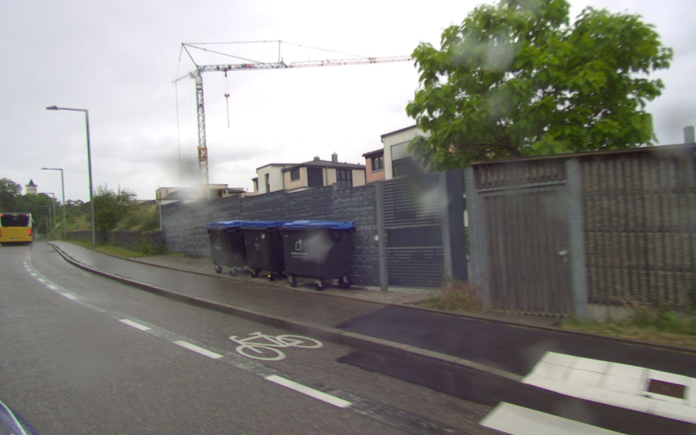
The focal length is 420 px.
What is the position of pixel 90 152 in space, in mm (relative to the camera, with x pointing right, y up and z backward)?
(-15457, 3818, -25851)

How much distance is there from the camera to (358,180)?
45.8 metres

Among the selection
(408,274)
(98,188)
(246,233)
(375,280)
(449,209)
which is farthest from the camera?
(98,188)

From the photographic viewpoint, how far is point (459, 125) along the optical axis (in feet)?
30.1

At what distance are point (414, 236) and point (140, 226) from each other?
20.0 metres

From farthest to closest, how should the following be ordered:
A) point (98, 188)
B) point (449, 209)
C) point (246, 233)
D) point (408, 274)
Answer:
point (98, 188) → point (246, 233) → point (408, 274) → point (449, 209)

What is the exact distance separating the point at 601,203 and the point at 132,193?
30290mm

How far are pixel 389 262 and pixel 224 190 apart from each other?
7103 centimetres

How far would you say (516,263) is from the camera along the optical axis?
22.0 feet

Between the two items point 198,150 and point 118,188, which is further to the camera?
point 198,150

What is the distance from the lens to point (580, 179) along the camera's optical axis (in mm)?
6142

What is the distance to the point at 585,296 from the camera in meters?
6.11

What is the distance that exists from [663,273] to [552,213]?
158 centimetres

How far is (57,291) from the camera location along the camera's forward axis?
1055 centimetres

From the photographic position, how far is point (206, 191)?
73766 mm

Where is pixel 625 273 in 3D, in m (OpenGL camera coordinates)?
(3.87, -0.76, -5.83)

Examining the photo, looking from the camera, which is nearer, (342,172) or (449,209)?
(449,209)

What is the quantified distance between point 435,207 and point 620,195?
2828 millimetres

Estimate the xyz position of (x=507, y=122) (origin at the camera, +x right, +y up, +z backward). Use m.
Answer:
(3.57, 2.06, -9.42)

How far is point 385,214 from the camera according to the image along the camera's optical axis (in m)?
8.40

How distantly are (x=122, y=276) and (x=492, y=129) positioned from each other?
36.2ft

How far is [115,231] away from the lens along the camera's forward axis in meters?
27.4

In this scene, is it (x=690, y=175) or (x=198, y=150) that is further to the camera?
(x=198, y=150)
